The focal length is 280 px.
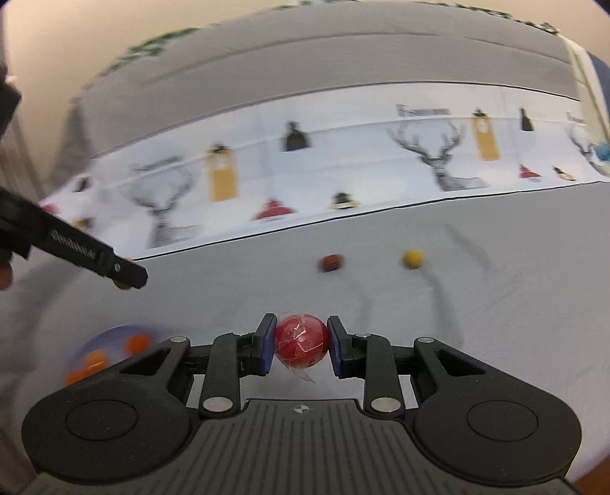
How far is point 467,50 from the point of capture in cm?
47.5

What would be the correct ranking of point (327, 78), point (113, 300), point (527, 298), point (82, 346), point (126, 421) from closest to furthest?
1. point (126, 421)
2. point (527, 298)
3. point (82, 346)
4. point (113, 300)
5. point (327, 78)

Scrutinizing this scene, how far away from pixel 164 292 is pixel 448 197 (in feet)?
1.765

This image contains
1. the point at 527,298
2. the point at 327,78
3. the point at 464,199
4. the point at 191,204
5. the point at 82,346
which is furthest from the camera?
the point at 191,204

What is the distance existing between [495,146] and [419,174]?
0.770ft

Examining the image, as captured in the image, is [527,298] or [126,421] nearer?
[126,421]

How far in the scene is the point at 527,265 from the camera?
0.313 metres

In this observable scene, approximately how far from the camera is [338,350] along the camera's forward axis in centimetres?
10.2

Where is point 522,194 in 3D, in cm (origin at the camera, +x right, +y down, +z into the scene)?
(46.3, -13.0, 46.2)

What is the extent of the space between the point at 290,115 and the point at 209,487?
614 millimetres

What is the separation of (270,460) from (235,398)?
0.022 m

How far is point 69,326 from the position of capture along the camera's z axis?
1.220 feet

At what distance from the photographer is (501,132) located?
0.527m

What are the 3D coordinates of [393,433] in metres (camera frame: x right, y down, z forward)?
(0.018, 0.036, 0.047)

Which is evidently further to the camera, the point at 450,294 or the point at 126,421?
the point at 450,294

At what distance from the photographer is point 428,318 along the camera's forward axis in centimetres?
29.6

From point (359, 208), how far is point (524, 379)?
0.395 meters

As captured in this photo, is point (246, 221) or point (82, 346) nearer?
point (82, 346)

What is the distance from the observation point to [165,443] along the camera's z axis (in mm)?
41

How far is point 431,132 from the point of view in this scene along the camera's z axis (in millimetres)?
544

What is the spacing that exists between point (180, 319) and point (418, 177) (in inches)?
20.48

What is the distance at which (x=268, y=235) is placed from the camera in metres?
0.502

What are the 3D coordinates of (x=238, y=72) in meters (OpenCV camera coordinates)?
(-0.138, -0.394, 0.513)
